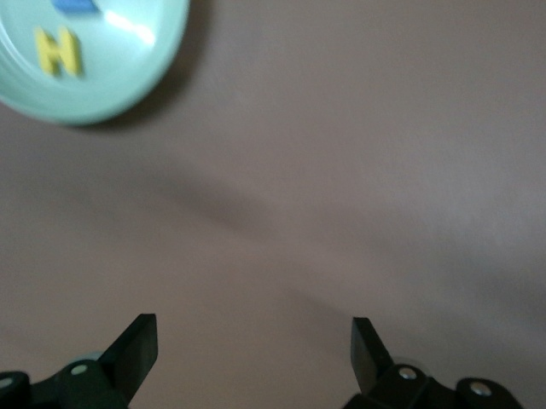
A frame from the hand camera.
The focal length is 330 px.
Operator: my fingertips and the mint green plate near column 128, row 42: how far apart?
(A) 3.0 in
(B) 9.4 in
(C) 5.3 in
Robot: B
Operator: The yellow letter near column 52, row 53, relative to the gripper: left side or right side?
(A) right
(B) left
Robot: B
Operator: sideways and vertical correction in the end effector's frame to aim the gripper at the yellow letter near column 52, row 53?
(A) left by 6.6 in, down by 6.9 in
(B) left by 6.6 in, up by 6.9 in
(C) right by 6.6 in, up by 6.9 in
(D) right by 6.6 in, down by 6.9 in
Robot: B
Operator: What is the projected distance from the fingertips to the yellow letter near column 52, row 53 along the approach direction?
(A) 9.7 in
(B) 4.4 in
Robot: B
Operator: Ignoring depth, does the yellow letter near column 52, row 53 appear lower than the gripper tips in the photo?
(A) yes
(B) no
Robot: B
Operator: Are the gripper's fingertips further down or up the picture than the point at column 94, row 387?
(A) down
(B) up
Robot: B
